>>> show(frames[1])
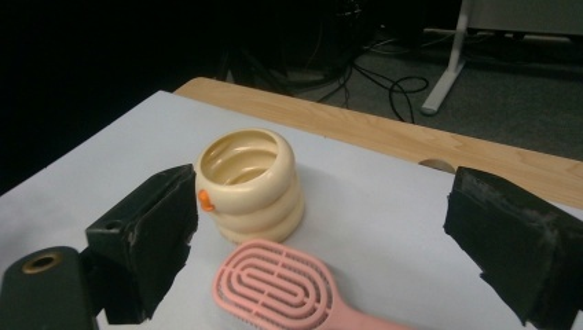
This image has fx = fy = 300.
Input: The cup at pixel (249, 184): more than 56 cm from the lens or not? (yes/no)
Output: no
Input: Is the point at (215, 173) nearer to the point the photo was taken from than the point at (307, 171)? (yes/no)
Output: yes
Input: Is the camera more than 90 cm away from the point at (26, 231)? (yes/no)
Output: no
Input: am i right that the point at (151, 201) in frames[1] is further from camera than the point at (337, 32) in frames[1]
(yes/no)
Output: no
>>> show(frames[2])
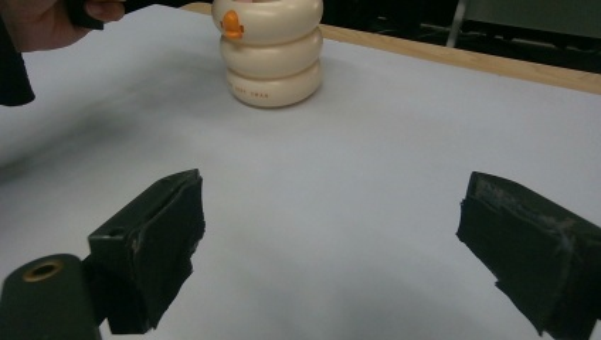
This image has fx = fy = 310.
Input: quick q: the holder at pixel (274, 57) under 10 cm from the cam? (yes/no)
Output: no
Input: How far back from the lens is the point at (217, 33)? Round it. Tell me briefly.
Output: Looks like 47 cm.
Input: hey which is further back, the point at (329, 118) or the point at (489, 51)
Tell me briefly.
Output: My answer is the point at (489, 51).
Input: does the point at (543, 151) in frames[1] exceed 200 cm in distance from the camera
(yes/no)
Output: no
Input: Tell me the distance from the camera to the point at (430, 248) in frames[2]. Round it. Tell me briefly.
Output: That's 19 cm.
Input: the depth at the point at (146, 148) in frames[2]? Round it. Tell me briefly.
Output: Somewhere near 28 cm.
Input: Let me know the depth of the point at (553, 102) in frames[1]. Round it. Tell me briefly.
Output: Roughly 130 cm.
